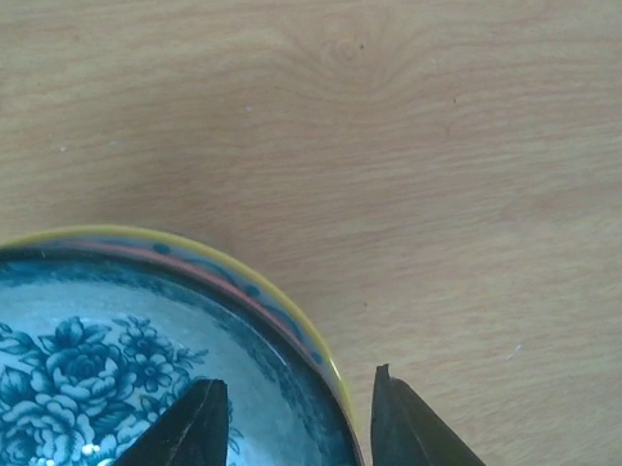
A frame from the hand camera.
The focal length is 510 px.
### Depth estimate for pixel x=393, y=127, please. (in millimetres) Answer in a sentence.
Pixel x=393, y=127 has a depth from the camera of 227 millimetres.

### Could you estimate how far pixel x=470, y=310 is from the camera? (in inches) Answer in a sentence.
The z-distance from the camera to pixel x=470, y=310 is 9.1 inches.

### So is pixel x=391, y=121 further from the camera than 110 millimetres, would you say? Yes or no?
yes

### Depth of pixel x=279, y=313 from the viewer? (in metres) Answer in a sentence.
Pixel x=279, y=313 is at a depth of 0.109 metres.

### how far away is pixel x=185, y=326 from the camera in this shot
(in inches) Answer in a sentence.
Pixel x=185, y=326 sits 4.4 inches from the camera.

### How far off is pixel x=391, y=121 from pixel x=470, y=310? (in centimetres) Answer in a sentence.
The 3D distance between pixel x=470, y=310 and pixel x=391, y=121 comes to 9.3 centimetres.

